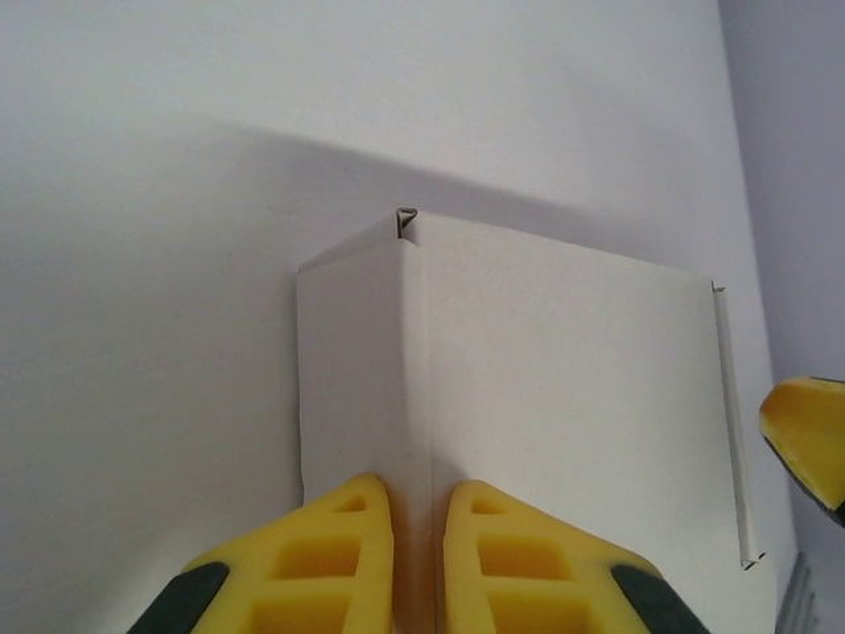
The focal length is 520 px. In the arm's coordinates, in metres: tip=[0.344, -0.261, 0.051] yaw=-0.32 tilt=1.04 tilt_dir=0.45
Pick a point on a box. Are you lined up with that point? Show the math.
Box: pixel (544, 369)
Where the gripper would land if lowered vertically: (307, 491)
Gap right in the picture ≈ 0.031 m
Gap up in the picture ≈ 0.026 m
Picture right, in the arm's axes = (cos(yaw), sin(yaw)) = (cos(-0.32), sin(-0.32)) = (0.949, -0.315)
Picture up, in the arm's axes = (-sin(yaw), cos(yaw)) = (0.315, 0.949)
Move = gap right × picture right + gap up × picture up = 0.031 × (0.949, -0.315) + 0.026 × (0.315, 0.949) = (0.038, 0.015) m
Goal = tip + move = (0.344, -0.261) + (0.038, 0.015) = (0.382, -0.246) m
Distance to move = √(0.038² + 0.015²) = 0.041 m
Lined up (within 0.02 m)? 0.041 ≥ 0.02, so no
